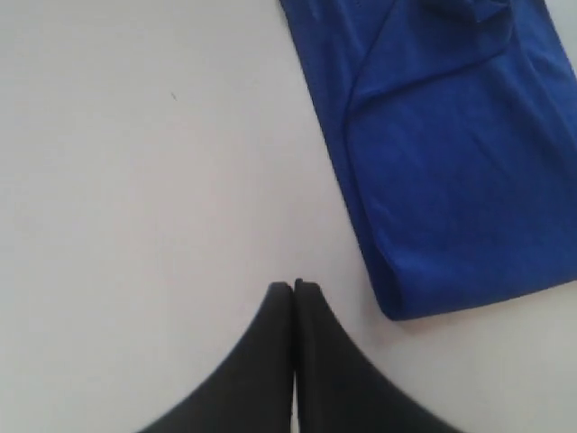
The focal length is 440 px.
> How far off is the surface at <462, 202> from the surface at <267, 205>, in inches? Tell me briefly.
distance from the surface at <267, 205> to the surface at <462, 202> is roughly 6.0in
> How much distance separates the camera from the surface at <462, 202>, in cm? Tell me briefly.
Along the camera's viewing axis, the surface at <462, 202> is 34.4cm out.
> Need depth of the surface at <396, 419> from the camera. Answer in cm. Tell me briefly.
From the lens, the surface at <396, 419> is about 6.1cm away.
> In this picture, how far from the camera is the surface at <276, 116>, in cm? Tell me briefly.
The camera is separated from the surface at <276, 116> by 33.3cm.
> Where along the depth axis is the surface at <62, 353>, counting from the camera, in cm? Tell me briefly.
The distance between the lens and the surface at <62, 353> is 24.4cm.
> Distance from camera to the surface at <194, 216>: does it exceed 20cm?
yes
